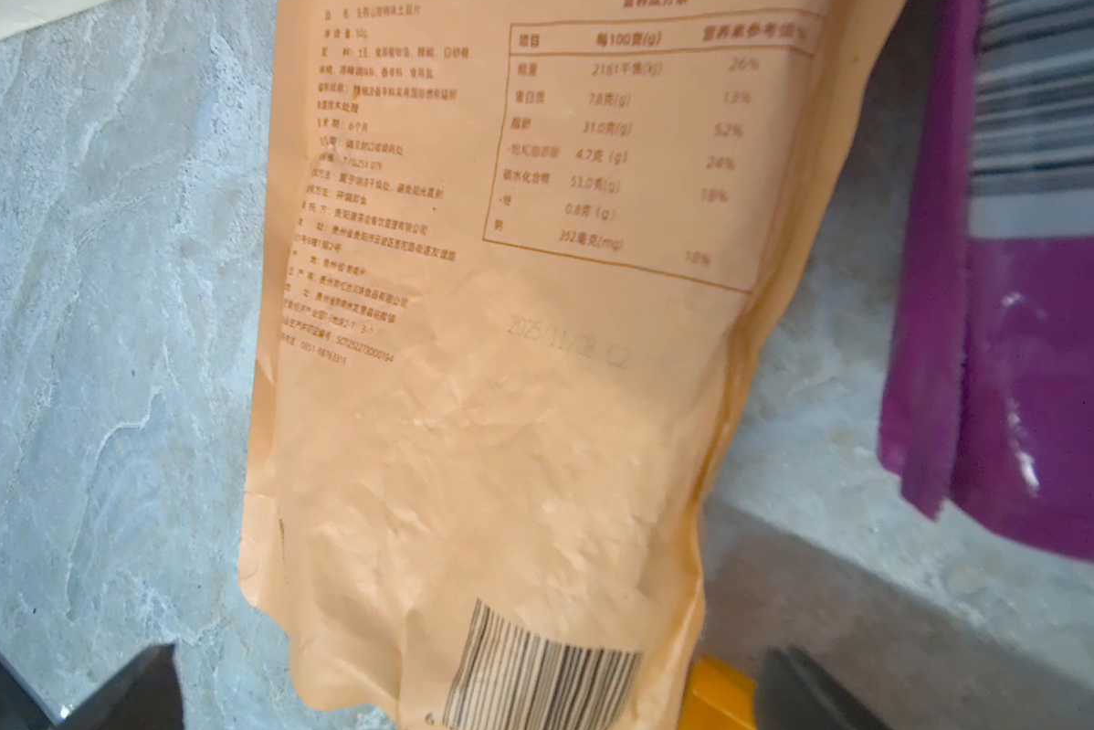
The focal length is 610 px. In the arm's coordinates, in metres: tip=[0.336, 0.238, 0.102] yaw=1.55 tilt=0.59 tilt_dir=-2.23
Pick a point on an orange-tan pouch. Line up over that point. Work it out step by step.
Orange-tan pouch: at (523, 354)
Going straight down, the gripper lands at: (579, 557)
Gap right in the picture ≈ -0.019 m
Gap up in the picture ≈ 0.039 m
Picture right, in the arm's axes = (cos(yaw), sin(yaw)) = (cos(1.55), sin(1.55)) = (0.021, 1.000)
Picture up, in the arm's axes = (-sin(yaw), cos(yaw)) = (-1.000, 0.021)
Move = gap right × picture right + gap up × picture up = -0.019 × (0.021, 1.000) + 0.039 × (-1.000, 0.021) = (-0.039, -0.018) m
Target = tip + move = (0.336, 0.238) + (-0.039, -0.018) = (0.297, 0.220) m
Distance to move = √((-0.039)² + (-0.018)²) = 0.043 m
Lined up before moving (within 0.02 m)? 0.043 ≥ 0.02, so no
